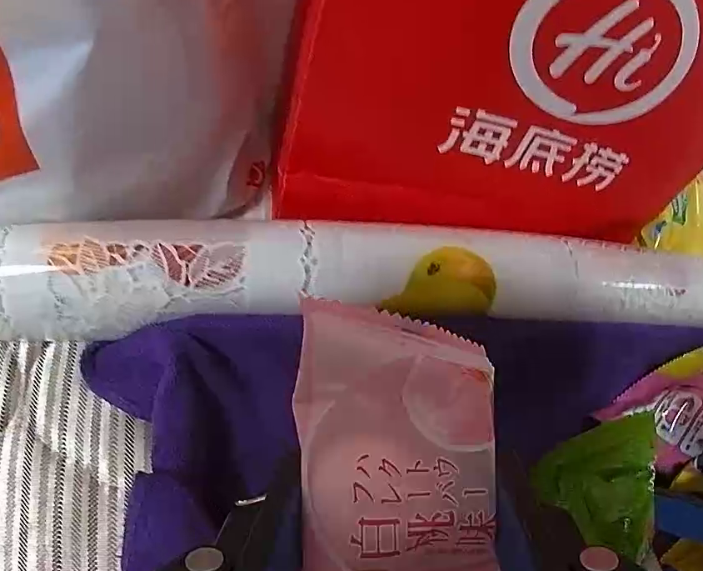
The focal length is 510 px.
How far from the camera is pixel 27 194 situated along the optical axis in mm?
163

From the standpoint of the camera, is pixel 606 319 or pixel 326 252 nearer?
pixel 326 252

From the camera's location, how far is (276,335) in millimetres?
199

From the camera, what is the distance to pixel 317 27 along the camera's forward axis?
0.546 ft

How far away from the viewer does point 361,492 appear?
9.9 cm

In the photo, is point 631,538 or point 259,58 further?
point 259,58

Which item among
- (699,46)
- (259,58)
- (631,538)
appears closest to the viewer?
(631,538)

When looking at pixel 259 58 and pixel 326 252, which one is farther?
pixel 259 58

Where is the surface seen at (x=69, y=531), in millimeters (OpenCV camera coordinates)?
(-117, 95, 167)

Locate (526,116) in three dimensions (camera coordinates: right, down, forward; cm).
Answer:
(7.3, -7.4, 20.4)

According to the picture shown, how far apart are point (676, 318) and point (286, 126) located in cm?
23.3

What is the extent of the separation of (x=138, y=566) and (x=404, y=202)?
0.641 feet

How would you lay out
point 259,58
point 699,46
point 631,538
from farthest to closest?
point 259,58, point 699,46, point 631,538

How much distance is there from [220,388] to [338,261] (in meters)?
0.067

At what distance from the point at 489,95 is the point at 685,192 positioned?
22.2cm

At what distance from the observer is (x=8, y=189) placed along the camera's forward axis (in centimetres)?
15.9

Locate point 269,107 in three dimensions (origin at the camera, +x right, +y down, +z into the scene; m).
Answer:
(-0.044, -0.093, 0.255)

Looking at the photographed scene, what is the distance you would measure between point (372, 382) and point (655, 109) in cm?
18.9

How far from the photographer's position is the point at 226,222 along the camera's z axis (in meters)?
0.193

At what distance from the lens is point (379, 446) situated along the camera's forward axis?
104 mm

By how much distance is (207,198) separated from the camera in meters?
0.240

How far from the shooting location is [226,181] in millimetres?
246

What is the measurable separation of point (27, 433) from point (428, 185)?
21.6 centimetres
